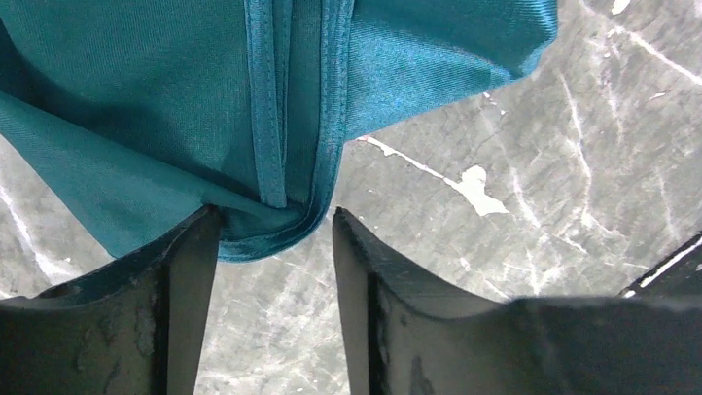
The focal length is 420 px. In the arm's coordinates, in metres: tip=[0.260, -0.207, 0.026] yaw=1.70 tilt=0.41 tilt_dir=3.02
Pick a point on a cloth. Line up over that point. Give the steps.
Cloth: pixel (176, 59)
Where the gripper would land: (274, 213)
Gap right in the image ≈ -0.028 m
Gap up in the image ≈ 0.054 m
Image right, in the arm's axes = (cos(yaw), sin(yaw)) = (cos(1.70), sin(1.70)) = (-0.129, 0.992)
Image up, in the arm's axes = (-sin(yaw), cos(yaw)) = (-0.992, -0.129)
Move = gap right · image right + gap up · image up = -0.028 · (-0.129, 0.992) + 0.054 · (-0.992, -0.129) = (-0.050, -0.035) m
New position = tip + move = (0.260, -0.207) + (-0.050, -0.035) = (0.210, -0.242) m
Length of the move = √((-0.050)² + (-0.035)²) = 0.061 m
Already lined up (within 0.02 m)? 0.061 ≥ 0.02, so no
